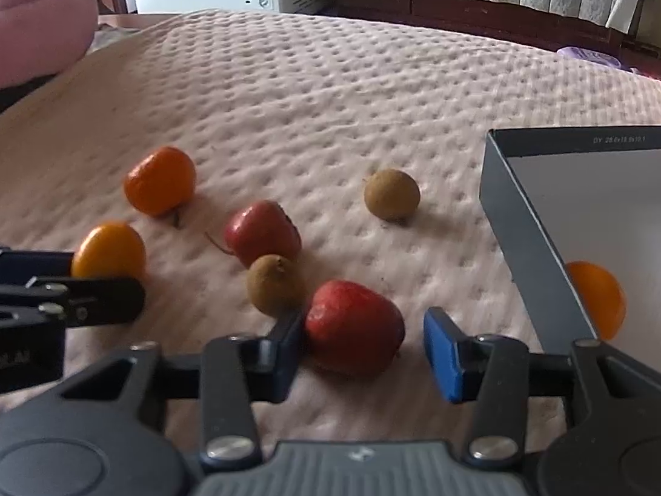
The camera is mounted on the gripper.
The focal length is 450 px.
[request] With zero at the image's left edge, would a horizontal ruler reading at the small orange fruit seen at (600, 291) exceed one at the red fruit seen at (354, 329)?
[reply] yes
[request] Wiping the photo from its right edge toward its left edge, which gets reached sooner, the small orange fruit seen at (600, 291) or the red fruit seen at (354, 329)?
[reply] the small orange fruit
